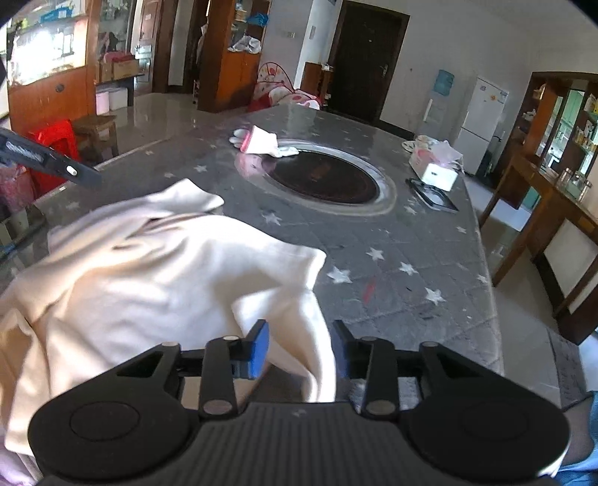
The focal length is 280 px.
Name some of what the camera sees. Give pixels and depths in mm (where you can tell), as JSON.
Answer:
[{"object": "cream garment", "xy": [142, 277], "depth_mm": 241}, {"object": "white-and-pink glove", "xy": [261, 144], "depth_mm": 510}, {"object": "white box", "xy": [437, 171], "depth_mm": 573}, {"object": "grey star-patterned table", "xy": [411, 261], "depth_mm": 358}, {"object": "round dark inset", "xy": [325, 180], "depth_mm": 499}, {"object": "wooden sideboard", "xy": [552, 202]}]

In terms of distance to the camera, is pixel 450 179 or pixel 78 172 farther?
pixel 450 179

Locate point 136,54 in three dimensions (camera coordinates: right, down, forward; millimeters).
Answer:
(-2689, -3380, 3066)

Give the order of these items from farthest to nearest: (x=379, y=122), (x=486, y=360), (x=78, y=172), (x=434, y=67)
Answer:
(x=379, y=122) → (x=434, y=67) → (x=486, y=360) → (x=78, y=172)

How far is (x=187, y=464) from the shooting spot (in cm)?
3.7

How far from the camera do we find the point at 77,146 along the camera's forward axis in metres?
1.376

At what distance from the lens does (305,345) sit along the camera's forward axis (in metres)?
0.192

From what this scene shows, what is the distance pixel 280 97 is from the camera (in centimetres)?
292.3

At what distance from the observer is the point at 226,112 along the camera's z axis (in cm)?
308.0

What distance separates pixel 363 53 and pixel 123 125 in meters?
3.584

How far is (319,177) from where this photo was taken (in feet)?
1.656

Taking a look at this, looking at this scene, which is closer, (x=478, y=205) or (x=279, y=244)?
(x=279, y=244)

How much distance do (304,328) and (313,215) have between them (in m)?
0.227

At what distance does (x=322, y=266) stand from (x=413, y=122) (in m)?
4.270

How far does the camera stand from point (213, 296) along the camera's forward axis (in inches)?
9.72

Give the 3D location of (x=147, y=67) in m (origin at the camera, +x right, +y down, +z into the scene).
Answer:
(-2.578, -3.255, 3.352)

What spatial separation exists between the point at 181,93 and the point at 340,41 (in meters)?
2.707

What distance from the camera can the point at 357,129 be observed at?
86.1 centimetres
